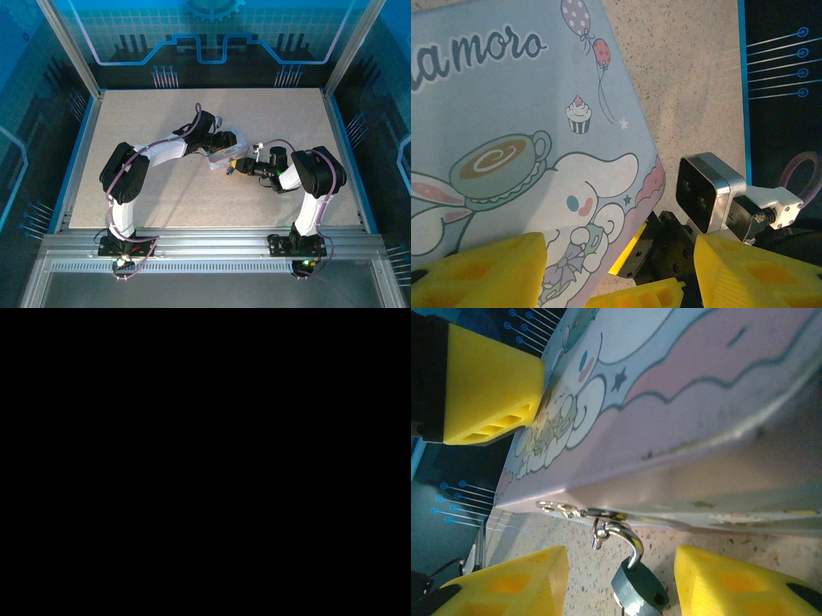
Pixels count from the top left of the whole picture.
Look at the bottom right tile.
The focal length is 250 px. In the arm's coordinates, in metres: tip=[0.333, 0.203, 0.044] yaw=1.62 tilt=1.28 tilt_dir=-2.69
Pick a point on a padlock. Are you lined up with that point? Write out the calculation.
Padlock: pixel (639, 587)
Going straight down, the gripper lands at: (688, 571)
Error right in the picture ≈ -0.010 m
Error up in the picture ≈ -0.006 m
Picture right, in the arm's axes = (cos(yaw), sin(yaw)) = (cos(1.62), sin(1.62)) = (-0.049, 0.999)
Picture up, in the arm's axes = (-sin(yaw), cos(yaw)) = (-0.999, -0.049)
Move = error right × picture right + error up × picture up = -0.010 × (-0.049, 0.999) + (-0.006) × (-0.999, -0.049) = (0.006, -0.010) m
Target = tip + move = (0.333, 0.203) + (0.006, -0.010) = (0.339, 0.193) m
Length of the move = √(0.006² + (-0.010)²) = 0.012 m
Lined up (within 0.02 m)? 0.012 < 0.02, so yes
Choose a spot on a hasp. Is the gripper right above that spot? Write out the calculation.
Hasp: pixel (562, 509)
Going straight down, the gripper lands at: (688, 571)
Error right in the picture ≈ -0.002 m
Error up in the picture ≈ 0.013 m
Picture right, in the arm's axes = (cos(yaw), sin(yaw)) = (cos(1.62), sin(1.62)) = (-0.049, 0.999)
Picture up, in the arm's axes = (-sin(yaw), cos(yaw)) = (-0.999, -0.049)
Move = error right × picture right + error up × picture up = -0.002 × (-0.049, 0.999) + 0.013 × (-0.999, -0.049) = (-0.013, -0.003) m
Target = tip + move = (0.333, 0.203) + (-0.013, -0.003) = (0.320, 0.200) m
Length of the move = √((-0.013)² + (-0.003)²) = 0.013 m
Lined up (within 0.02 m)? 0.013 < 0.02, so yes
